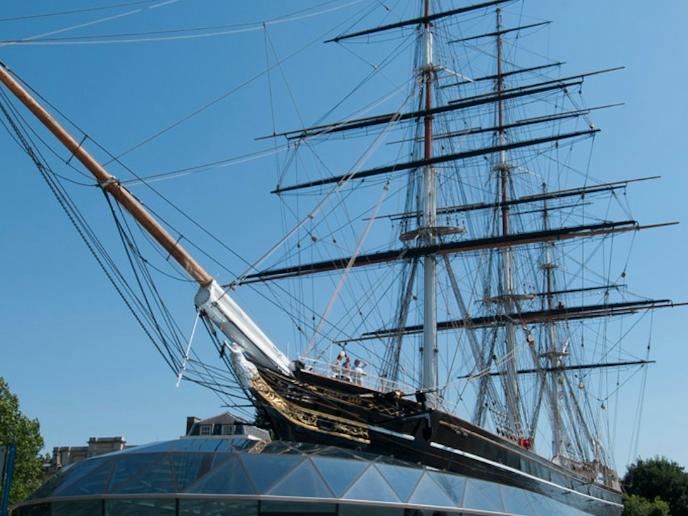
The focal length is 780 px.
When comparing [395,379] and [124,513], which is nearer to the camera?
[124,513]

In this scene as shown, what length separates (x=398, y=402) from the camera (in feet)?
79.2

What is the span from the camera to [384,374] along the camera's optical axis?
3741cm

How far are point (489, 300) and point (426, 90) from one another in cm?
1755

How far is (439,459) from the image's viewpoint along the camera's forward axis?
81.1 ft

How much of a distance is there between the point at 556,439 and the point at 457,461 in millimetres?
28209

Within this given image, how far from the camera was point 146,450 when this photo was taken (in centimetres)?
1728

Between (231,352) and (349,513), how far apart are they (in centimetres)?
831

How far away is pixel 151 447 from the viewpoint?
17699 millimetres

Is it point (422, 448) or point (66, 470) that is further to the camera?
point (422, 448)

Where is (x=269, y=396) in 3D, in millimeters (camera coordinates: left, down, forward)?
(2136, 4030, 22571)

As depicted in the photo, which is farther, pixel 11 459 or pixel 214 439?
pixel 11 459

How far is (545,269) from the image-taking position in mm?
61849

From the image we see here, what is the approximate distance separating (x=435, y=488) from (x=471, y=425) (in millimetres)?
9003

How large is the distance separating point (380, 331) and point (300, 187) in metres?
9.08

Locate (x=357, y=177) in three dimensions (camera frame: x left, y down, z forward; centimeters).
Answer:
(-70, -390, 3789)

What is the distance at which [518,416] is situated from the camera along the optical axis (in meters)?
47.1

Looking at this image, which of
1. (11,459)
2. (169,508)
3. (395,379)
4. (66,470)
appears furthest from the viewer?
(395,379)

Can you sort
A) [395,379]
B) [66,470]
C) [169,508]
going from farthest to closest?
[395,379]
[66,470]
[169,508]

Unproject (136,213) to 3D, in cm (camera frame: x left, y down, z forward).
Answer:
(566, -122, 2138)

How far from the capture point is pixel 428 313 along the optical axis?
34163 mm

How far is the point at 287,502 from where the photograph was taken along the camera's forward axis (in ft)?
50.2

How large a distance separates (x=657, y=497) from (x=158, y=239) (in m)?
66.5
